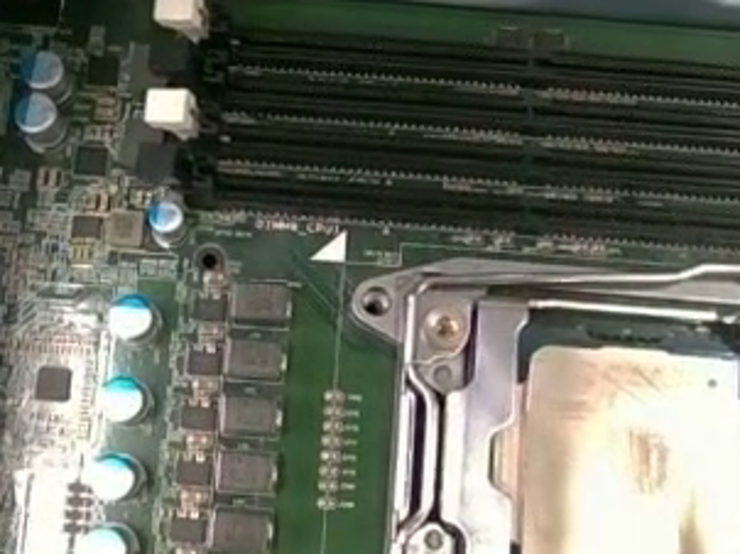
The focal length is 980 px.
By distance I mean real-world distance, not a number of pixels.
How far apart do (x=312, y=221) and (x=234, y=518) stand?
0.06m

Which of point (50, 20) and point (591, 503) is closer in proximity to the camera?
point (591, 503)

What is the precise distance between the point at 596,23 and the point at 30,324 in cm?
12.7

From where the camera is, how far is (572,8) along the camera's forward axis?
20.1 centimetres

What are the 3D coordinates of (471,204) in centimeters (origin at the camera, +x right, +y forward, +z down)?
(1.9, 18.9, -1.4)

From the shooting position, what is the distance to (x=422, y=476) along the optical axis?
0.573ft

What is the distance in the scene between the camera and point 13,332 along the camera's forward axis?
179mm

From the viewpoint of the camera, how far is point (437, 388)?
0.18 m

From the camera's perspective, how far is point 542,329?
0.18m

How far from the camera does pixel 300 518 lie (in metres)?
0.17

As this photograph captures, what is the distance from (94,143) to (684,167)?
115 mm

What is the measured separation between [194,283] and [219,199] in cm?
1.6

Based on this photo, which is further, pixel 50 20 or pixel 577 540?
pixel 50 20

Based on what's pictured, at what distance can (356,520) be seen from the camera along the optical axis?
176mm

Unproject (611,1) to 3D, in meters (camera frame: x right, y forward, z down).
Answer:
(0.048, 0.198, -0.055)

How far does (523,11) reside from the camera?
0.20 meters

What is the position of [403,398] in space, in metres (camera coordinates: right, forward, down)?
(0.006, 0.178, 0.022)

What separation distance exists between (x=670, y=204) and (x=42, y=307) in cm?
12.2

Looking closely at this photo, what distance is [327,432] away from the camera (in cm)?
17.9

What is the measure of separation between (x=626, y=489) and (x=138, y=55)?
124 millimetres
